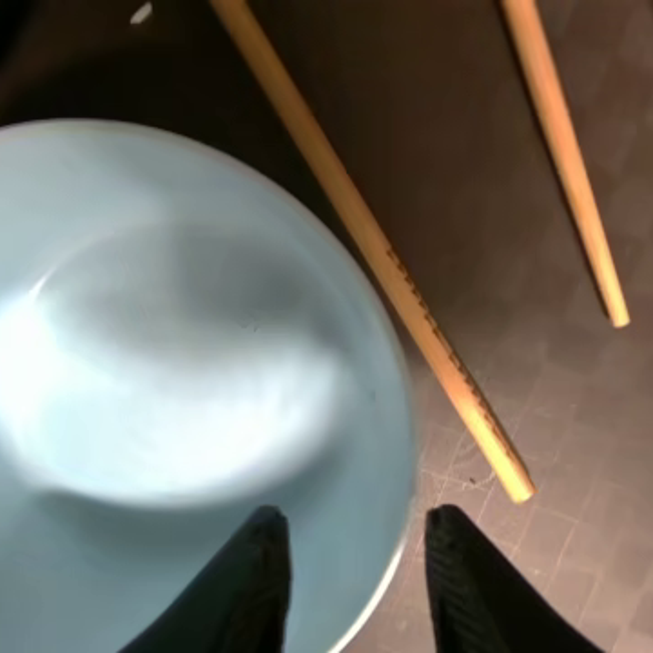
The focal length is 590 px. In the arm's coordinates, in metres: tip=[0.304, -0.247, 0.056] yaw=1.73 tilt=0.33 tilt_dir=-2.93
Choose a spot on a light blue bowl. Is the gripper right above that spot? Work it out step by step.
Light blue bowl: at (95, 356)
Going straight down, the gripper lands at: (348, 467)
Offset right in the picture ≈ -0.060 m
Offset up in the picture ≈ 0.021 m
Picture right, in the arm's axes = (cos(yaw), sin(yaw)) = (cos(1.73), sin(1.73)) = (-0.159, 0.987)
Picture up, in the arm's axes = (-sin(yaw), cos(yaw)) = (-0.987, -0.159)
Move = offset right · picture right + offset up · picture up = -0.060 · (-0.159, 0.987) + 0.021 · (-0.987, -0.159) = (-0.011, -0.063) m
Goal = tip + move = (0.304, -0.247) + (-0.011, -0.063) = (0.293, -0.310) m
Distance to move = √((-0.011)² + (-0.063)²) = 0.064 m
Lined up (within 0.02 m)? 0.064 ≥ 0.02, so no
